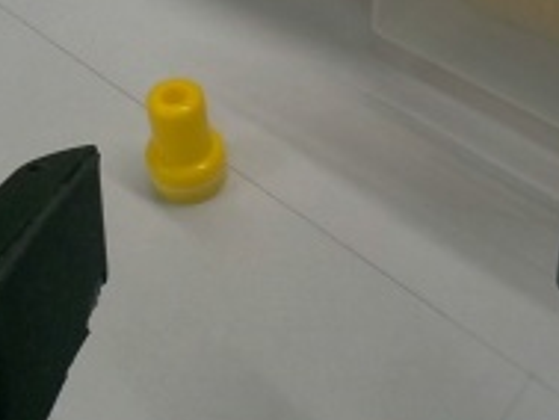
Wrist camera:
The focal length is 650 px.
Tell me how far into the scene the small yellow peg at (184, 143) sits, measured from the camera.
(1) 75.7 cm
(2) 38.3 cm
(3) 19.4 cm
(3)

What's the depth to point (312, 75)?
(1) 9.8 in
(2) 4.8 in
(1)

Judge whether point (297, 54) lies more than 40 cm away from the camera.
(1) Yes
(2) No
(2)

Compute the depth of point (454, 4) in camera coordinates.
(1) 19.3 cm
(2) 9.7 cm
(1)

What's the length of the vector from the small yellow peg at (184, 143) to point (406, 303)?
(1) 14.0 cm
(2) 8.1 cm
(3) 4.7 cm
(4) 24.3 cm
(2)

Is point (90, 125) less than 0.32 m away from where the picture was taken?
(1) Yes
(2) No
(1)

